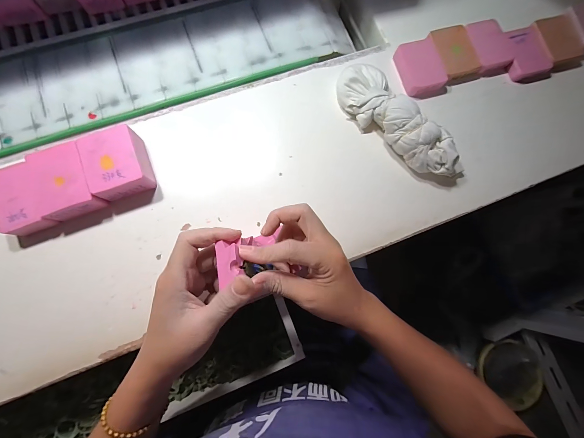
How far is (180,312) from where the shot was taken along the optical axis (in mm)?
203

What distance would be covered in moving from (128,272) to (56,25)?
1.122 feet

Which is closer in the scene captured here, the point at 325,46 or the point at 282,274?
the point at 282,274

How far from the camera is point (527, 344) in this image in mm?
859

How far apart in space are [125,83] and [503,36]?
0.520 meters

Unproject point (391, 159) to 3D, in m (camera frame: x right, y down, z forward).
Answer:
(0.130, -0.079, 0.336)

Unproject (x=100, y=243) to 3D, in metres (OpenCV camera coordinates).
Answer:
(-0.216, 0.028, 0.288)

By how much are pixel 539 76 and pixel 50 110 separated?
25.70 inches

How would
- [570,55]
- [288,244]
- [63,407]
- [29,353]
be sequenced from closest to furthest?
1. [288,244]
2. [29,353]
3. [63,407]
4. [570,55]

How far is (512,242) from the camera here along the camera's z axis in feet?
2.704

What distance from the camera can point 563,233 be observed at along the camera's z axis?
78.7 cm

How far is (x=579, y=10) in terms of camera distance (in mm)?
375

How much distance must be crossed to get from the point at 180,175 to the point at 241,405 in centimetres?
28.5

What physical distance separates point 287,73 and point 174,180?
0.674 feet

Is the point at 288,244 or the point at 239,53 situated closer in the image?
the point at 288,244

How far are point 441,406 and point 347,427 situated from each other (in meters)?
0.112

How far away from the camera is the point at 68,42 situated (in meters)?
0.328

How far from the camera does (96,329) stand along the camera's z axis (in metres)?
0.275

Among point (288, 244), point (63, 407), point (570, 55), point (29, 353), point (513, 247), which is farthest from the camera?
point (513, 247)

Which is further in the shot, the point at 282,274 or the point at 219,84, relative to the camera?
the point at 219,84

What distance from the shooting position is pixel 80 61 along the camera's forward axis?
320 mm

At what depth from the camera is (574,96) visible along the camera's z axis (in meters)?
0.380

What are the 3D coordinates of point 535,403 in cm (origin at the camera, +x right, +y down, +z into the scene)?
(80.1, 60.8, 84.3)
